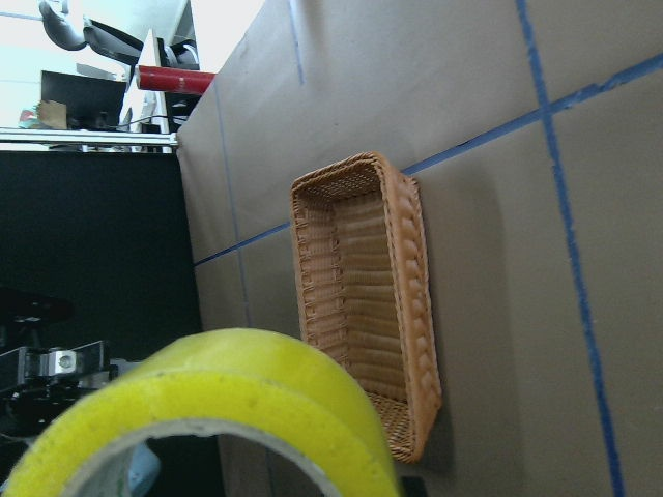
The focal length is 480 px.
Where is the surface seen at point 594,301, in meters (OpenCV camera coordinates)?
(0.221, 0.046, 0.405)

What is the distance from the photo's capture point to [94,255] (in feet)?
4.301

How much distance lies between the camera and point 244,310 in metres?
1.118

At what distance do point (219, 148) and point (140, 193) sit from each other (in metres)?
0.351

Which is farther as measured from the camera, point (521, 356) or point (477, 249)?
point (477, 249)

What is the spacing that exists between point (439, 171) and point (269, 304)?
56.0 cm

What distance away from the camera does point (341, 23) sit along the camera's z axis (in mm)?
708

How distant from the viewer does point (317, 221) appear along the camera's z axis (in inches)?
27.53

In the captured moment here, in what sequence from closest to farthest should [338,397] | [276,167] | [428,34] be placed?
[338,397] < [428,34] < [276,167]

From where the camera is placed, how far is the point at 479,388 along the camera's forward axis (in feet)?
1.744

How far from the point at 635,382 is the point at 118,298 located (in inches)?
49.52

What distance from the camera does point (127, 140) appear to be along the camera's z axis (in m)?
1.350

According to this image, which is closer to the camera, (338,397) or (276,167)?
(338,397)

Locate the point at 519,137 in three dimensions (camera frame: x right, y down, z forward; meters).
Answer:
(0.177, -0.104, 0.455)

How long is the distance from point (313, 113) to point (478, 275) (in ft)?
1.453

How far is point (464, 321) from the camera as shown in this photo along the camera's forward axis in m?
0.539

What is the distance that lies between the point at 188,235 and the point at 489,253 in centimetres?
111.0

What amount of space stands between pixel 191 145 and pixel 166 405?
136.0cm

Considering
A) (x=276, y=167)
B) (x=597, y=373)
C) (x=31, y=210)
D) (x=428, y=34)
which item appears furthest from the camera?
(x=31, y=210)

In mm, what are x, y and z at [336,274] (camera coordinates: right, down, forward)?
(5, 41, 705)

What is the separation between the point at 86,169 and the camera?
4.356 ft

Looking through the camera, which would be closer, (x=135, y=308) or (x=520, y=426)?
(x=520, y=426)

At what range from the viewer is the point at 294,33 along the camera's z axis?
2.747 feet
